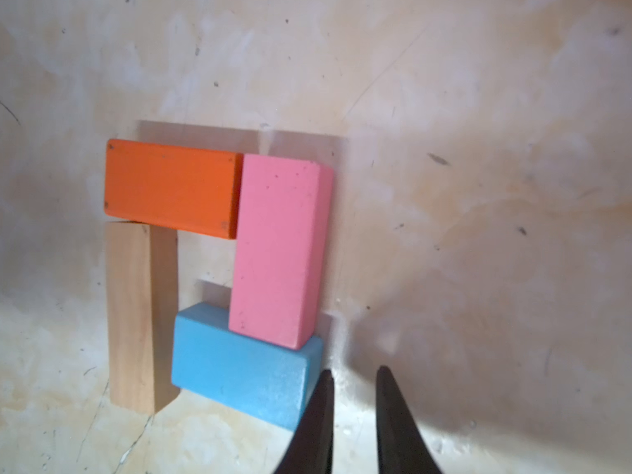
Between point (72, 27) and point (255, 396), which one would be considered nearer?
point (255, 396)

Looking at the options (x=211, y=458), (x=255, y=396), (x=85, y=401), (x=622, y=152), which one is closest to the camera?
(x=622, y=152)

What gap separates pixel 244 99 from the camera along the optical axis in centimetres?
11.4

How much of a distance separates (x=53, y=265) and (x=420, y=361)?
18.6 cm

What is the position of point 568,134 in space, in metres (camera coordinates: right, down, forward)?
(0.077, -0.029, 0.076)

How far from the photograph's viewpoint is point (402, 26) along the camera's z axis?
91 millimetres

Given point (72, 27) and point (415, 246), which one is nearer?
point (415, 246)

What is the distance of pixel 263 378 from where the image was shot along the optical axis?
0.106 metres

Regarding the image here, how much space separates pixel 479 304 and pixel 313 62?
0.328 feet

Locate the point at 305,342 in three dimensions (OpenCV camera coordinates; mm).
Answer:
(-3, 36, 105)

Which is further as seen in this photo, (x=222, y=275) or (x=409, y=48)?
(x=222, y=275)

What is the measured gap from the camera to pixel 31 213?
0.164m

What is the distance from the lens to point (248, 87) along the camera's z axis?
11.3cm

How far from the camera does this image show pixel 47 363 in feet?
0.558

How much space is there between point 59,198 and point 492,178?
0.653ft

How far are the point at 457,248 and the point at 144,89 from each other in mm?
145

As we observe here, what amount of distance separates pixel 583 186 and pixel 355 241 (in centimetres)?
7.4

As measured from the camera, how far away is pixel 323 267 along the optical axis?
0.356 ft

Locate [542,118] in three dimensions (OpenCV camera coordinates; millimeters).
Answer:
(71, -34, 78)

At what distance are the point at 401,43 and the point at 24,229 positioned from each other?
0.206 m

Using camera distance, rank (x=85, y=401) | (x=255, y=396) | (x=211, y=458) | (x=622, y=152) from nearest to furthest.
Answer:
(x=622, y=152), (x=255, y=396), (x=211, y=458), (x=85, y=401)

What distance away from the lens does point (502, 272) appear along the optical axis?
85 millimetres

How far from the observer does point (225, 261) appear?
0.125 metres
